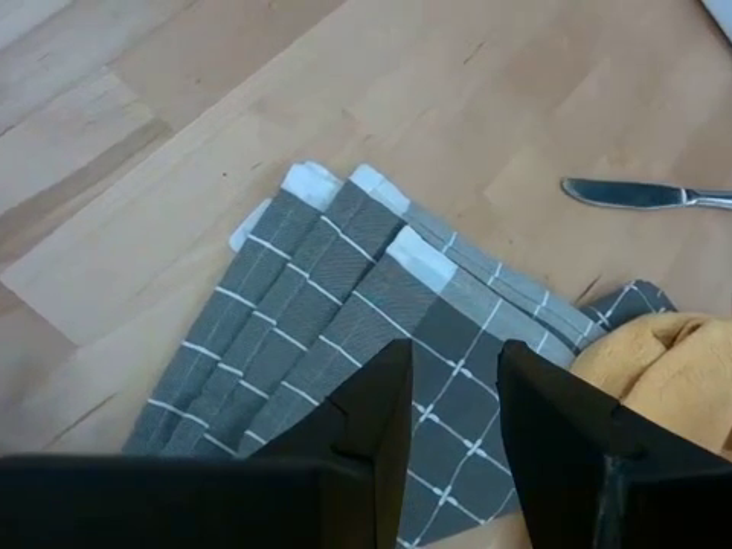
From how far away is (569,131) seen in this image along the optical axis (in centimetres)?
33.7

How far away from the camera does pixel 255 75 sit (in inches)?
11.08

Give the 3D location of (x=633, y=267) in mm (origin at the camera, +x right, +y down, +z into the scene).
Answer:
(189, -5, 338)

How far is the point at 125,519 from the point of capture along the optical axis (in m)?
0.04

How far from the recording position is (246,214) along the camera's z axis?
27.1cm

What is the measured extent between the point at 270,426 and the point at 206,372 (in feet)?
0.14

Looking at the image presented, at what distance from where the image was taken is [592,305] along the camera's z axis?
316mm

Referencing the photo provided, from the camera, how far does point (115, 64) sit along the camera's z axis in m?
0.26

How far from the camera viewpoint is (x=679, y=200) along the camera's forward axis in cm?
35.4

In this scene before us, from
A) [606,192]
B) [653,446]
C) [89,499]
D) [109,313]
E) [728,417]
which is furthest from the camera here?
[606,192]

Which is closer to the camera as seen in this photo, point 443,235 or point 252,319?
point 252,319

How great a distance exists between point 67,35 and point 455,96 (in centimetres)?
21.6

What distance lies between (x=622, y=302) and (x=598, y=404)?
278 mm

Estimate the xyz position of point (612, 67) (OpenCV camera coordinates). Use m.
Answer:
(0.183, -0.154, 0.356)

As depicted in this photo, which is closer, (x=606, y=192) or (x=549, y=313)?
(x=549, y=313)

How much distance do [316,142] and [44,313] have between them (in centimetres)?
16.2

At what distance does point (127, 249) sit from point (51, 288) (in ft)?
0.12

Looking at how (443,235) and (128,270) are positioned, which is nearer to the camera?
(128,270)

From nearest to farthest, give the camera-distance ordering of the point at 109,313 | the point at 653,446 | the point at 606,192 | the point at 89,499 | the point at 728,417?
the point at 89,499 < the point at 653,446 < the point at 109,313 < the point at 728,417 < the point at 606,192

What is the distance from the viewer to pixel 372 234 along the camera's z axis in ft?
0.92

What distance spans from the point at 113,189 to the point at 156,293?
56 millimetres

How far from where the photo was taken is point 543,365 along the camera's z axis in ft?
0.29

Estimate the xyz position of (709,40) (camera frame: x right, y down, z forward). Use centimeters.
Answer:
(28.3, -19.3, 38.9)
